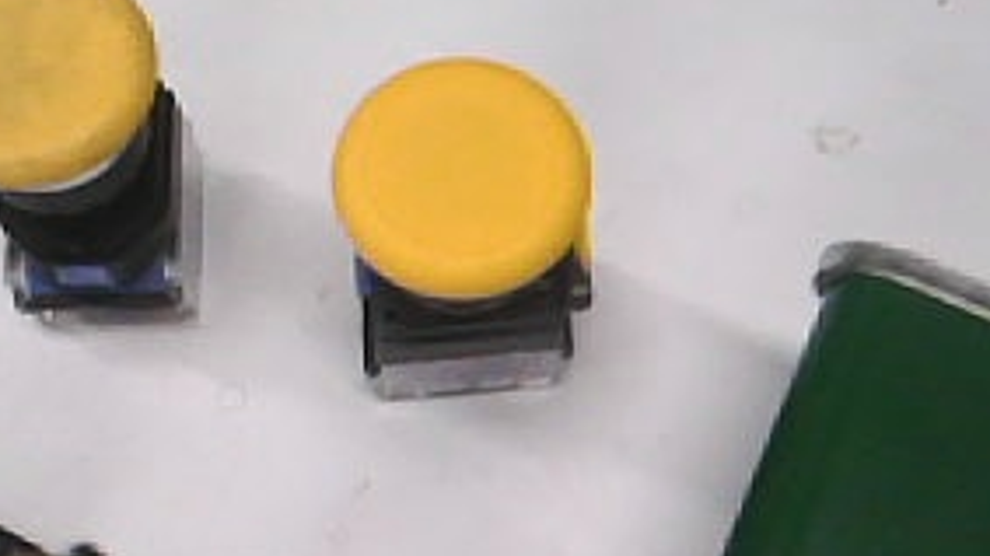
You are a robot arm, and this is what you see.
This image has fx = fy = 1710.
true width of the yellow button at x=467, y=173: 4 centimetres
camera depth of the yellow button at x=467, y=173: 25 centimetres
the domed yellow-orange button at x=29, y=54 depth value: 25 centimetres
